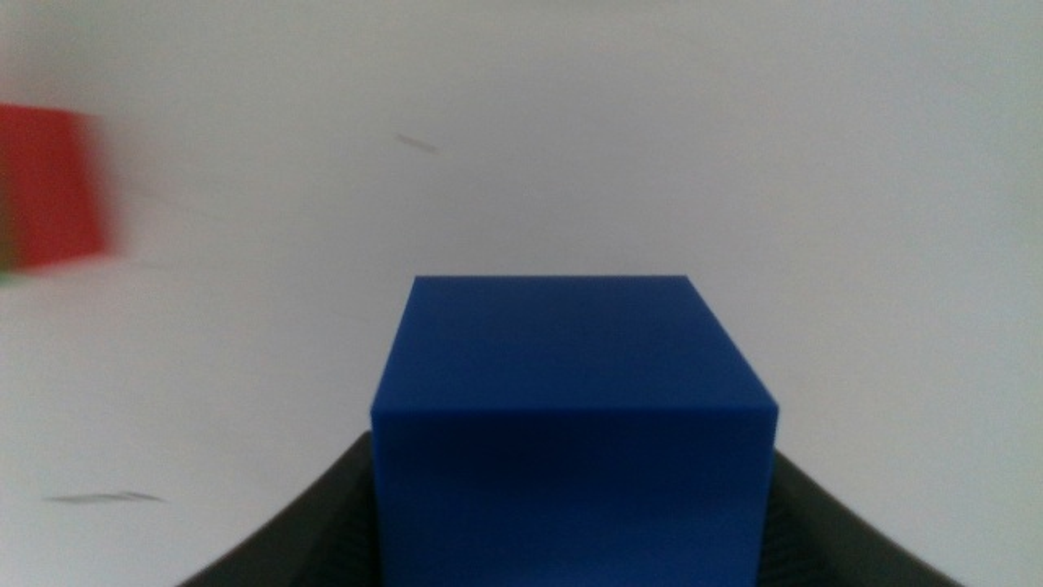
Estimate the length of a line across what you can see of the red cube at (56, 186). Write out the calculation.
Real span ≈ 5.3 cm
Opposite edges: (56, 108), (56, 264)
Span in the image = 264 - 108 = 156 px
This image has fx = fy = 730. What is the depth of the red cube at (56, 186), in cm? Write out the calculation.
Distance from the camera = focal length × real span / span in the image = 730 × 5.3 / 156 = 24.8 cm
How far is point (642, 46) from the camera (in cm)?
25.3
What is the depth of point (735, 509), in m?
0.100
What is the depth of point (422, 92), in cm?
25.6
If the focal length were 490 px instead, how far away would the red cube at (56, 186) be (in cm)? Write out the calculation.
Distance from the camera = focal length × real span / span in the image = 490 × 5.3 / 156 = 16.6 cm
